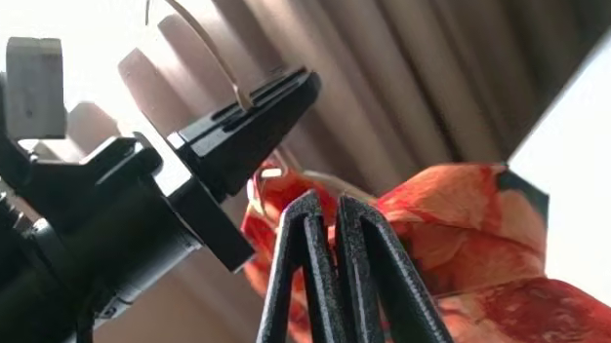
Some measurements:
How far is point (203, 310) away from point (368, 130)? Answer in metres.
~0.723 metres
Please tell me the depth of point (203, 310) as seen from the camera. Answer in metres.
~1.862 metres
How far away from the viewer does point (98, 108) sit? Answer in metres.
~1.664 metres
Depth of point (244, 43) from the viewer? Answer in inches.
~69.0 inches
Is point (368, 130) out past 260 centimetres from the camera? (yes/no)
no
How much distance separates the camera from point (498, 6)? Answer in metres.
~2.062 metres
